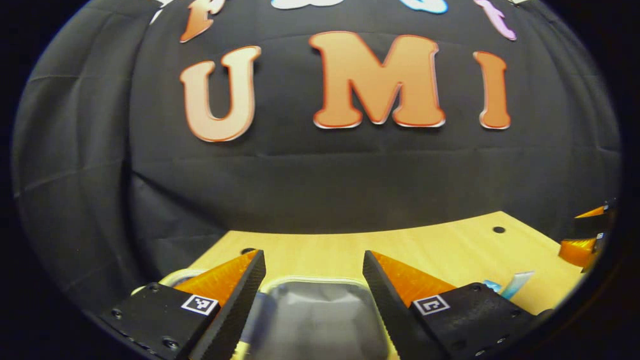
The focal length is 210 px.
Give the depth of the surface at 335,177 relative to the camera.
62 centimetres or so.
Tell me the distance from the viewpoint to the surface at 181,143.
The surface at 181,143 sits about 59 centimetres away.
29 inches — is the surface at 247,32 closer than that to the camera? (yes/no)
Yes
